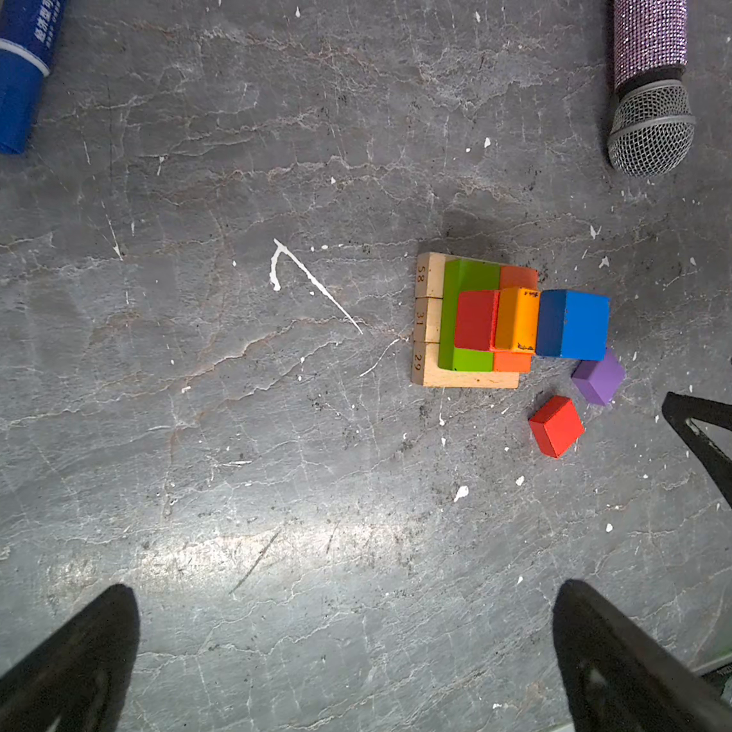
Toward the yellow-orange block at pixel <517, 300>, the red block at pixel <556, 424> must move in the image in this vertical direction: up.
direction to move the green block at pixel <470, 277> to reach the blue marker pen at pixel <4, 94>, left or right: left
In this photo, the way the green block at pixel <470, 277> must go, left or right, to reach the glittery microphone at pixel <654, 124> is right.
